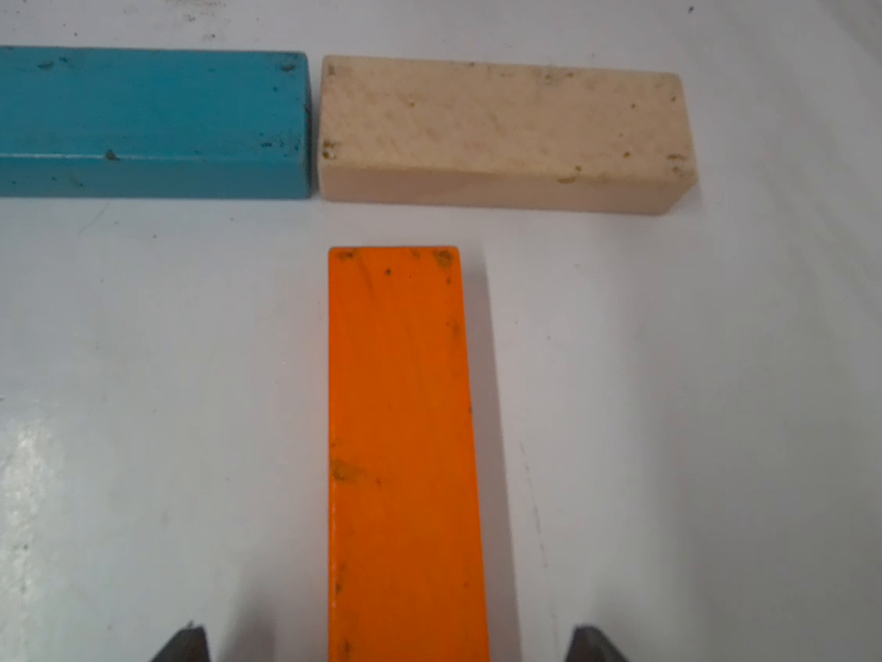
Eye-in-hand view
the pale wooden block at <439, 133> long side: 88 millimeters
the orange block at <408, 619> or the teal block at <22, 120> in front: The orange block
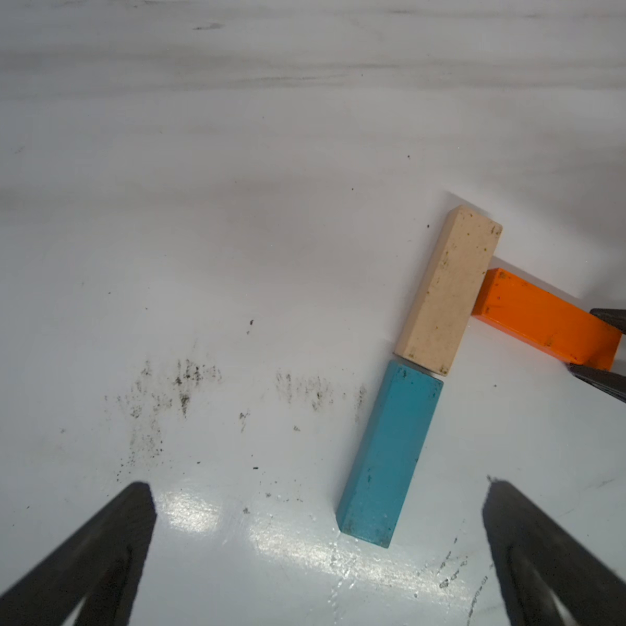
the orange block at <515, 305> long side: 90 millimeters
